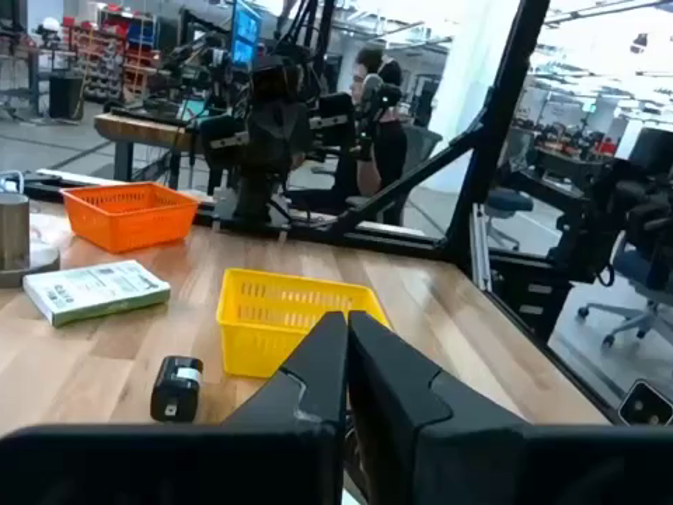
| more distant of point (24, 42) / point (239, 345) | point (24, 42) |
| distance camera to point (63, 125) | 4.87 m |
| point (466, 72) distance to camera | 4.20 m |
| point (400, 31) depth from viewpoint | 4.19 m |
| range to point (177, 205) | 0.63 m |
